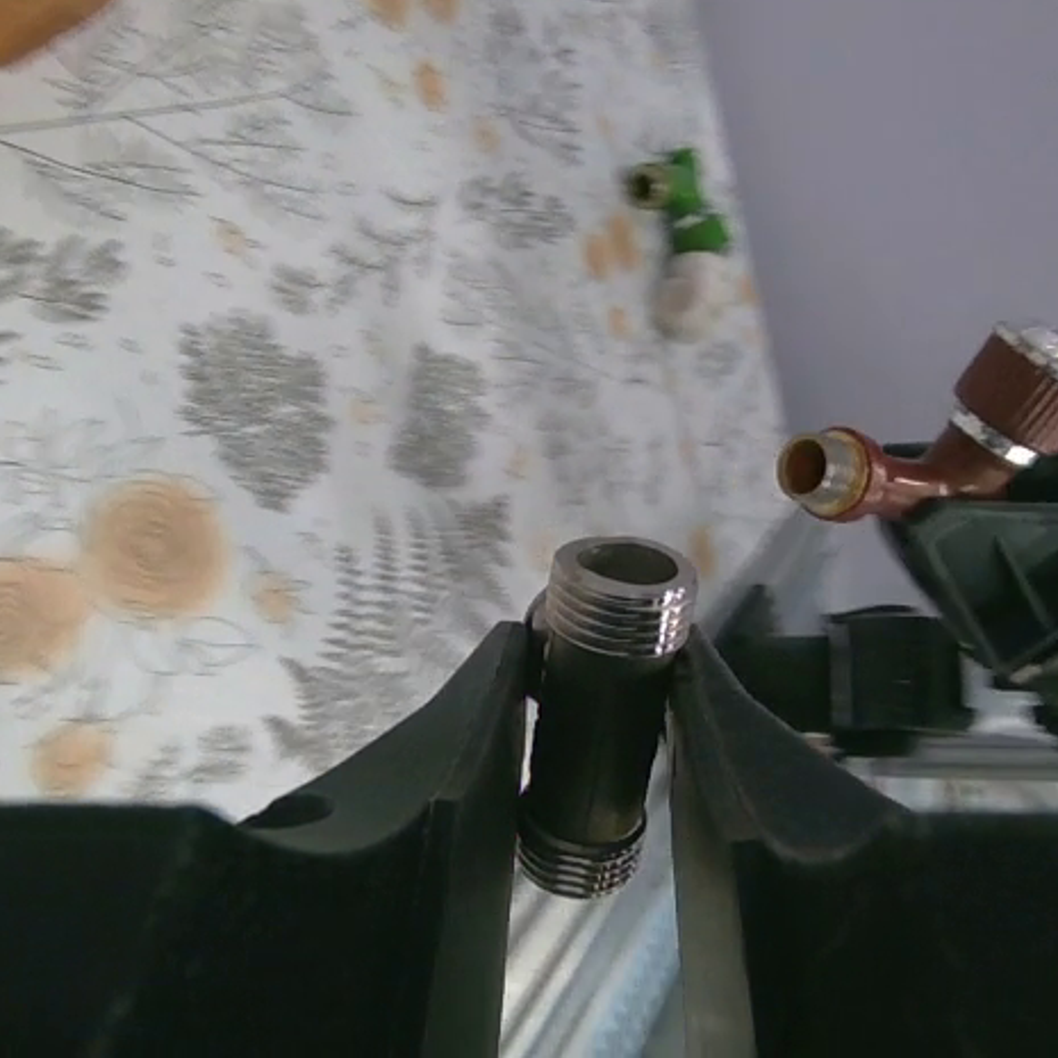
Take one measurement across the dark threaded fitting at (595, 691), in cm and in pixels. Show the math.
Actual size ≈ 5.2 cm
Endpoints: (551, 890), (630, 537)
Size in pixels = √((630 − 551)² + (890 − 537)²) = 362 px
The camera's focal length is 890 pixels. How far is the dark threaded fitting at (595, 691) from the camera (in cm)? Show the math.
Depth = focal length × actual size / size in pixels = 890 × 5.2 / 362 = 12.8 cm
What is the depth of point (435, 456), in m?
0.352
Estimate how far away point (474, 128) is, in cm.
40.3
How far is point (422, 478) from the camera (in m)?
0.343
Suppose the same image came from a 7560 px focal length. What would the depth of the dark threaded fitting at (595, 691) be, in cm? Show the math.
Depth = focal length × actual size / size in pixels = 7560 × 5.2 / 362 = 108.6 cm
